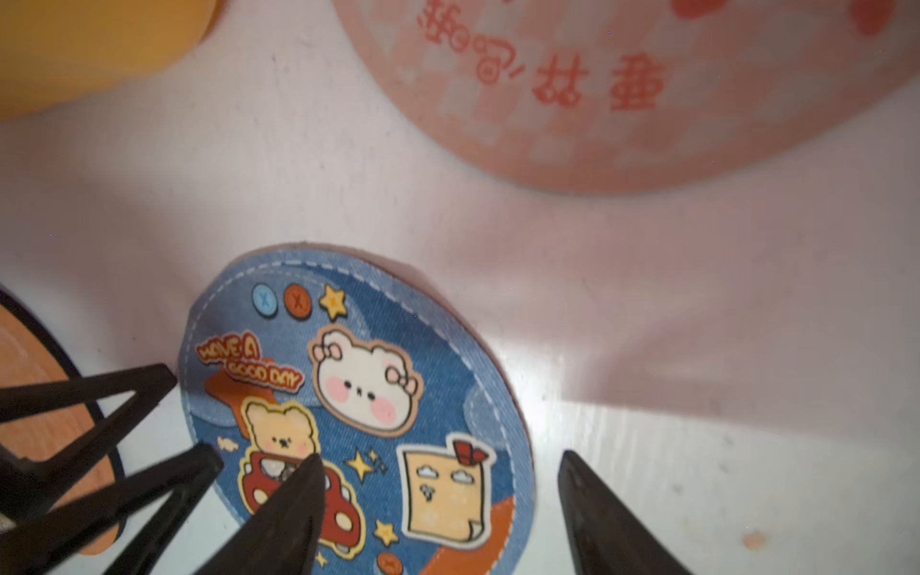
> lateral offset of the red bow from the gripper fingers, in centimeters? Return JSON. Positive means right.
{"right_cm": 0.9}
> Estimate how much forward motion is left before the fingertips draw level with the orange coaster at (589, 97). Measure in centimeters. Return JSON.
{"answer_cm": 3.8}
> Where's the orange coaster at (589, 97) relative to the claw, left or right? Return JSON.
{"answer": "right"}
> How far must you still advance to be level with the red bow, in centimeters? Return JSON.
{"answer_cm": 2.5}
